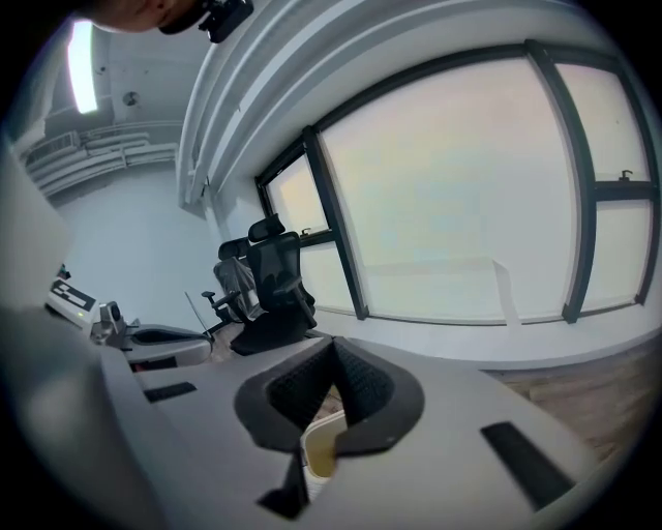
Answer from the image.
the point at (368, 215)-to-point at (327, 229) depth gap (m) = 0.22
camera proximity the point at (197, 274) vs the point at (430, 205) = point at (430, 205)
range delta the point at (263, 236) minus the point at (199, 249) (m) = -0.77
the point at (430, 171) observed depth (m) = 0.75
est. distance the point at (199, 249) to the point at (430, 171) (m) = 2.95
